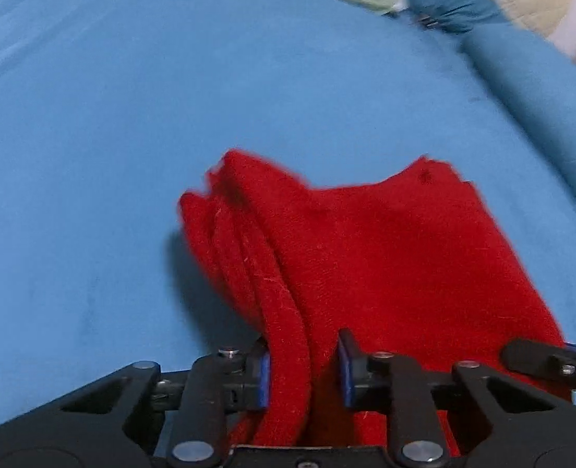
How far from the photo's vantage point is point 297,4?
67.5 centimetres

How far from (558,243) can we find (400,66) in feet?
1.395

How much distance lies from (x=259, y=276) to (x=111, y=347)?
3.59 inches

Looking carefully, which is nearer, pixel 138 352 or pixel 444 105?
pixel 138 352

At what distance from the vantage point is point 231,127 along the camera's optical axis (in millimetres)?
334

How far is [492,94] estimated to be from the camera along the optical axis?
0.872m

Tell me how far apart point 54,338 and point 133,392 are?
120 mm

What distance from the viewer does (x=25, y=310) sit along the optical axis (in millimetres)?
168

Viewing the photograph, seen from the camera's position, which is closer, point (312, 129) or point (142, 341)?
point (142, 341)

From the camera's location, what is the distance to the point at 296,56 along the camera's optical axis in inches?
19.48

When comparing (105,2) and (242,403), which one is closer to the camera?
(242,403)

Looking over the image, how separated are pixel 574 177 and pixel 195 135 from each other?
72.5cm

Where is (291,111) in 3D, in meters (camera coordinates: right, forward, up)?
(0.003, 0.391, 0.127)

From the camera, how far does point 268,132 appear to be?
13.78 inches

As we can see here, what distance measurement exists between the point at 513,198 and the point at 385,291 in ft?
1.423

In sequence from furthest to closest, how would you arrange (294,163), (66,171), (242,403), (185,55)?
(185,55) → (294,163) → (66,171) → (242,403)

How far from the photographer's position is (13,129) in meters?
0.231

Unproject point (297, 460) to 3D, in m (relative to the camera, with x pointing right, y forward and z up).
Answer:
(0.001, 0.059, -0.039)

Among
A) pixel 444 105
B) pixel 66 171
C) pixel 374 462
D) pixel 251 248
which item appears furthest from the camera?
pixel 444 105

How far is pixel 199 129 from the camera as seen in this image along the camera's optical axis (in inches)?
12.33

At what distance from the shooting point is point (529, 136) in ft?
2.451

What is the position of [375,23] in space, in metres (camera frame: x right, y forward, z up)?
(0.204, 0.823, 0.510)

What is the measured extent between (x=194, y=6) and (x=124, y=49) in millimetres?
200
